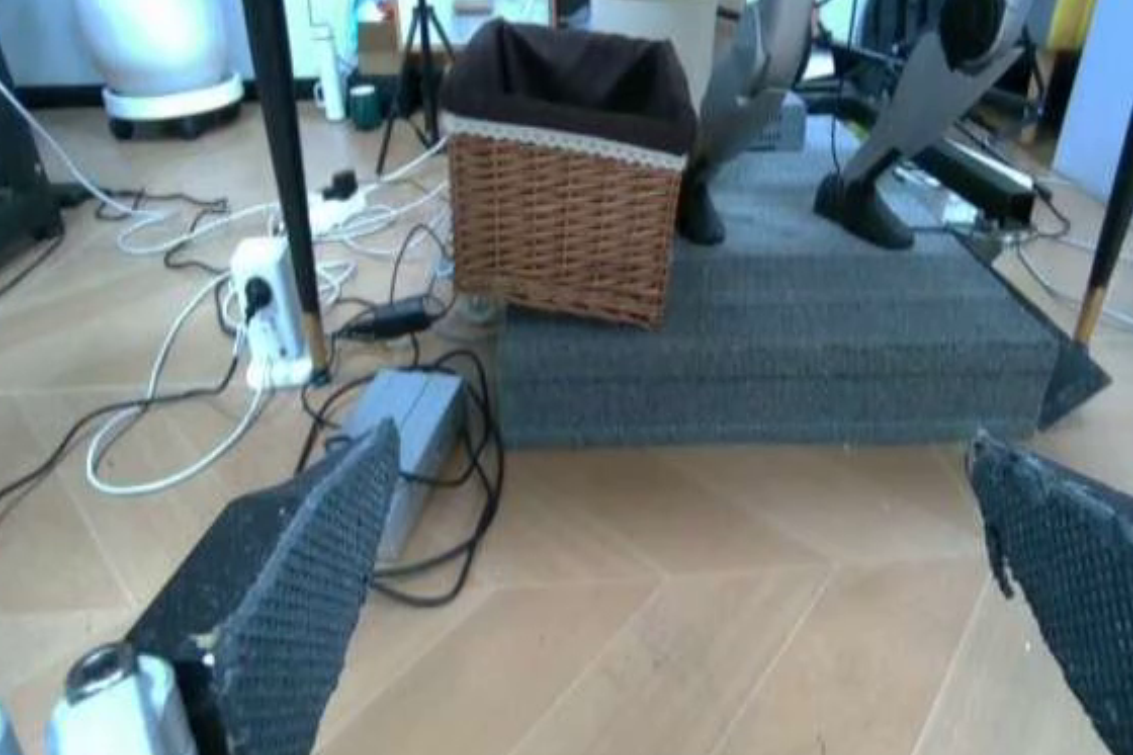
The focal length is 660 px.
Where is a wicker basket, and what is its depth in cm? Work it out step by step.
Location: (565, 217)
Endpoints: (453, 206), (671, 240)
Size in the image = √((671 − 453)² + (240 − 206)²) = 221 px
Physical size ≈ 28.5 cm
Depth = focal length × physical size / size in the image = 660 × 28.5 / 221 = 85.1 cm
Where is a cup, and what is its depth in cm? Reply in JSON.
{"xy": [363, 100], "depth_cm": 205.8}
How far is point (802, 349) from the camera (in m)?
0.874
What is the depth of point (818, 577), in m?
0.745
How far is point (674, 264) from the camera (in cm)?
106.0
